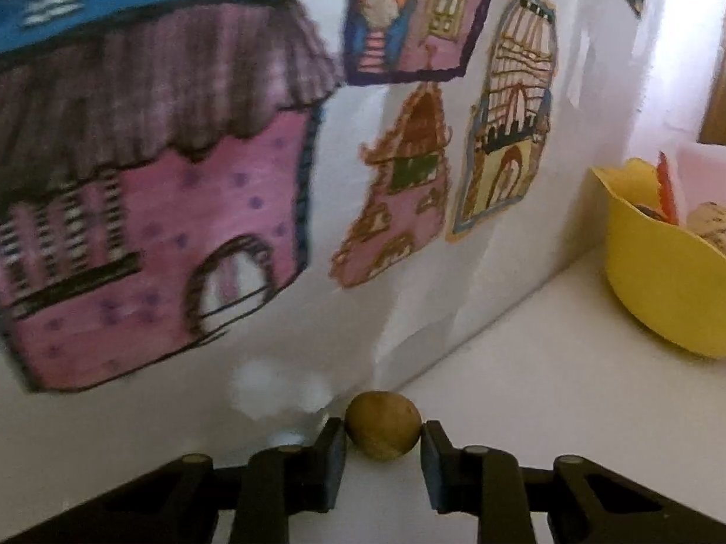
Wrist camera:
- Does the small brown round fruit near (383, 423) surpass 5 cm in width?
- no
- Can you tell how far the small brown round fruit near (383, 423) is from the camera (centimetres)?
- approximately 15.3 cm
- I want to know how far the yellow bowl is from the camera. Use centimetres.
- approximately 24.2 cm
